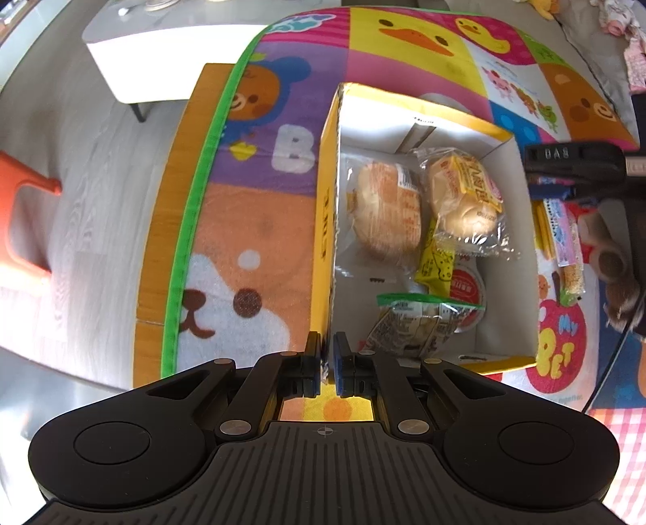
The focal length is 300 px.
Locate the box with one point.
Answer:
(323, 226)

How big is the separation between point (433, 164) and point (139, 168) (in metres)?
0.792

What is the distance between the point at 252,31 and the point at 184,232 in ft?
1.491

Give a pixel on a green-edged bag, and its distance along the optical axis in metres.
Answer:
[420, 319], 0.184 metres

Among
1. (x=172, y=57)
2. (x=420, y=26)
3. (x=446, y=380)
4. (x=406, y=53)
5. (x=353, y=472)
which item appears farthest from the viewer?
(x=172, y=57)

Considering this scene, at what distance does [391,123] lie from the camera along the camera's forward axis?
0.199 m

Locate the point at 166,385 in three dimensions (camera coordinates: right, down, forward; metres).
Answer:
(-0.046, 0.034, 0.074)

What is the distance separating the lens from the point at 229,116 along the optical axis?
23.3 cm

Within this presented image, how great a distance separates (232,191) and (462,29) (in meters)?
0.551

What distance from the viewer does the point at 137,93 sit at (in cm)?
54.4

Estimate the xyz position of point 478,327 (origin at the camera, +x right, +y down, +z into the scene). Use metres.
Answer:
(0.127, 0.049, 0.222)

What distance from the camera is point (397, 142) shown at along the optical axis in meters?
0.219

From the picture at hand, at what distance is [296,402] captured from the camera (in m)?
0.208

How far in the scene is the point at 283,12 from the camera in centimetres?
41.5

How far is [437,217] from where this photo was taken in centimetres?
19.9

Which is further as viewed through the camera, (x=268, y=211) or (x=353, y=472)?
(x=268, y=211)

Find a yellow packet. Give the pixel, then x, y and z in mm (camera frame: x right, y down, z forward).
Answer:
[436,263], at (81, -3, 208)

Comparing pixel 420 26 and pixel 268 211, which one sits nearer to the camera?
pixel 268 211

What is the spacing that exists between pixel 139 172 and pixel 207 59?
381 mm

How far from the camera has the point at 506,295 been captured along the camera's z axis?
19.9 centimetres

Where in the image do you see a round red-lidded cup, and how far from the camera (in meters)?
(468, 287), 0.222 meters
